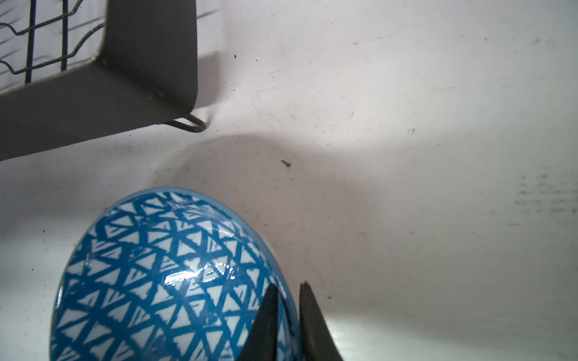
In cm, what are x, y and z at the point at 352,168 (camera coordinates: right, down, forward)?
(3.9, -0.5, 12.2)

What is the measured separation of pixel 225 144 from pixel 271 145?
0.04 metres

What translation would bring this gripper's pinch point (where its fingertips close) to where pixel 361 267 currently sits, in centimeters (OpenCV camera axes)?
(4.3, -0.2, 2.2)

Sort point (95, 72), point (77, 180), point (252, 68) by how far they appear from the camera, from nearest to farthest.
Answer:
point (95, 72) < point (252, 68) < point (77, 180)

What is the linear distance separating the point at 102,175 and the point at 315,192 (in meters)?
0.18

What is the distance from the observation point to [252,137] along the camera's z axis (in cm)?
13.9

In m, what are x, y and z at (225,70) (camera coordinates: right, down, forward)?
(-0.046, -0.074, 0.149)

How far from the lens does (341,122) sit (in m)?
0.13

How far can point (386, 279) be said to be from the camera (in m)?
0.11

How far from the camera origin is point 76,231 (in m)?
0.17

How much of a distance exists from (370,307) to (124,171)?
19.9 cm

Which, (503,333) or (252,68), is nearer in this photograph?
(503,333)

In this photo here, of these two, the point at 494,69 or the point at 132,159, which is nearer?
the point at 494,69

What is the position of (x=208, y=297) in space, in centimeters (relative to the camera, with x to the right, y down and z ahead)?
(-4.8, 6.7, 12.2)

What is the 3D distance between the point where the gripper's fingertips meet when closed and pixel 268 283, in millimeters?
19

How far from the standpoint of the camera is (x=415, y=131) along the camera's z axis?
0.12m

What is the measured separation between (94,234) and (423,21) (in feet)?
0.68

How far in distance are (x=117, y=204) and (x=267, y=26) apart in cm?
13.9

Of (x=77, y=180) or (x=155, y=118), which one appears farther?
(x=77, y=180)

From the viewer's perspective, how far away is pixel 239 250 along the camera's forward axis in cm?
11.7

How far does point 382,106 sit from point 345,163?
3.9cm

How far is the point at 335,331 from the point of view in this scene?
0.384 ft

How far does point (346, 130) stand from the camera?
0.12m

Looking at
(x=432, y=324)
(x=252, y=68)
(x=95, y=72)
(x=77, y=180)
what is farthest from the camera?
(x=77, y=180)

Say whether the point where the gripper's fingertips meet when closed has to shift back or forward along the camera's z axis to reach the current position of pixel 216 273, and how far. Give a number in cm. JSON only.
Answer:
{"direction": "forward", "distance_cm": 2.7}

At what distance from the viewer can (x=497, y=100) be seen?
0.356ft

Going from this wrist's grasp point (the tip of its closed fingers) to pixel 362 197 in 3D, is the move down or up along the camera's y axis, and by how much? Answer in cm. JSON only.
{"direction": "up", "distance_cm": 4.0}
